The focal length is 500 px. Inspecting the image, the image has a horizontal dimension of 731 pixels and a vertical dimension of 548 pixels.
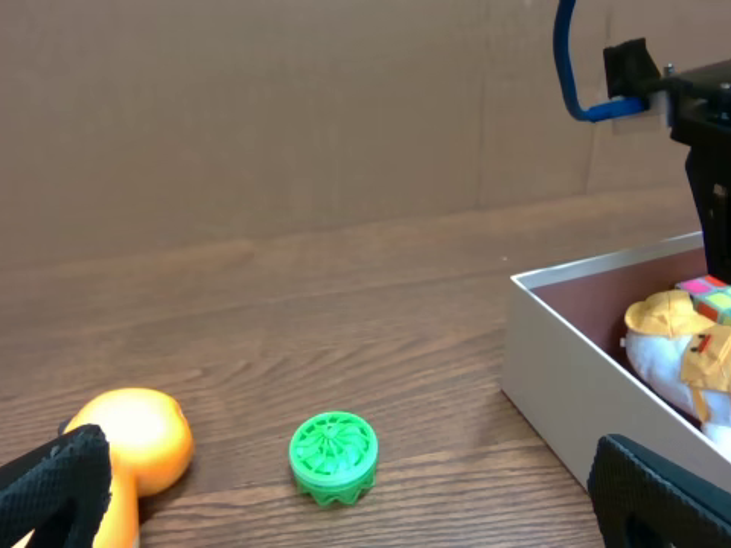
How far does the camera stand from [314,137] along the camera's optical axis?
1.812 feet

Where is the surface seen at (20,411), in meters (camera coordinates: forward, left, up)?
(0.357, 0.256, -0.102)

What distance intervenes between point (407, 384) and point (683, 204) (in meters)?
0.453

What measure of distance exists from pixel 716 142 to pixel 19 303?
0.590 metres

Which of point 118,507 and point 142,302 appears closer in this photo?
point 118,507

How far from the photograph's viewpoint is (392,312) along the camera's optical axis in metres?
0.438

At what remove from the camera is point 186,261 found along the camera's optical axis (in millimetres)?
557

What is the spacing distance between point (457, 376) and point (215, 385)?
0.591ft

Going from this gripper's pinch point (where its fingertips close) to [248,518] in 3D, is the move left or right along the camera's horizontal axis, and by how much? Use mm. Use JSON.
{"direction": "left", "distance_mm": 62}

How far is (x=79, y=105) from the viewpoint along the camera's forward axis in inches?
19.47

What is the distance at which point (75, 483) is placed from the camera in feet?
0.270

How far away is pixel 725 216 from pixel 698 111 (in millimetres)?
64

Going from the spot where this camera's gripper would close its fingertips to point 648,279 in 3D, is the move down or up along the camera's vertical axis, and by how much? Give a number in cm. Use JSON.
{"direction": "up", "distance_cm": 3.0}

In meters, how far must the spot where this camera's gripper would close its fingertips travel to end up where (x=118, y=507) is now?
0.196

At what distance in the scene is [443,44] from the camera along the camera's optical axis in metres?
0.527

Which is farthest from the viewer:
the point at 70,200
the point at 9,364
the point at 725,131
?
the point at 70,200

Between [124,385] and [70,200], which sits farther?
[70,200]

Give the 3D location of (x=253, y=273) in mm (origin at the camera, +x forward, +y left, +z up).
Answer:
(521, 119, 1)

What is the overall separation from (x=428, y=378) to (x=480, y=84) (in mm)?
357

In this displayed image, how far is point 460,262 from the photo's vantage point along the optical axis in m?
0.511

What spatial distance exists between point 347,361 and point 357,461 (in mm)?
117

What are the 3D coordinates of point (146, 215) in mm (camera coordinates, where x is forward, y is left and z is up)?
(562, 252, 68)

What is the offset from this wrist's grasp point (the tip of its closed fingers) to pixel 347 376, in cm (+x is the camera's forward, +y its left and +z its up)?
(27.3, 1.0, -4.3)

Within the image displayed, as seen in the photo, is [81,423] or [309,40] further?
[309,40]

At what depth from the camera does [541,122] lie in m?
0.589

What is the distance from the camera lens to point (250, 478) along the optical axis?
29.4 cm

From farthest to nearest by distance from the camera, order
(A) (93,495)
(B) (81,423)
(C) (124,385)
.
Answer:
1. (C) (124,385)
2. (B) (81,423)
3. (A) (93,495)
